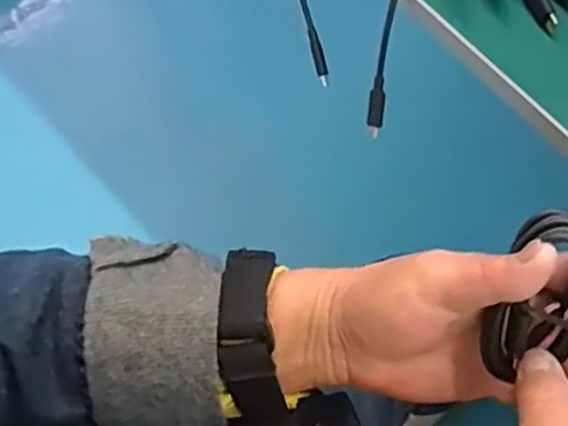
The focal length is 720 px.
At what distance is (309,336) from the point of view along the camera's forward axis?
0.305 metres

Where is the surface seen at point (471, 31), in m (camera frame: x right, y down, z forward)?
(0.105, -0.099, 0.402)

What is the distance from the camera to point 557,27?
38.4 centimetres

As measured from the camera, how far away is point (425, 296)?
269 millimetres

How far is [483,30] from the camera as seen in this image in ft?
1.309

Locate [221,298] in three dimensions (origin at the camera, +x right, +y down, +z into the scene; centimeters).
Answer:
(-2.4, 3.7, 30.8)

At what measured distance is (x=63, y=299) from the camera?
316mm

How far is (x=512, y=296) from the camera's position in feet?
0.819

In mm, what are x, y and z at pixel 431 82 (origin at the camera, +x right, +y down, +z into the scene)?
(325, -281, 1585)

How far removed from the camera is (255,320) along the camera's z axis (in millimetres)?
303

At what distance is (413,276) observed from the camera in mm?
271

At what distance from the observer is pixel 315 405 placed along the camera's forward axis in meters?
0.331

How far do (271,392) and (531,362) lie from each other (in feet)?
0.393

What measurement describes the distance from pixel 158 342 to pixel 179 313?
1.4cm
